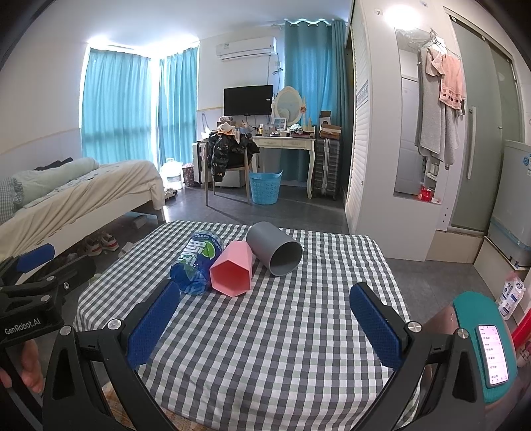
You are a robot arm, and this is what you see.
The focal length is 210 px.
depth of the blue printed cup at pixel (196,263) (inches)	12
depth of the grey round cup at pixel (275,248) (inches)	13
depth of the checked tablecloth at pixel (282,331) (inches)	10
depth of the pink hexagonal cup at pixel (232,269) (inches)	12
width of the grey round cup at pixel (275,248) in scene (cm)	7
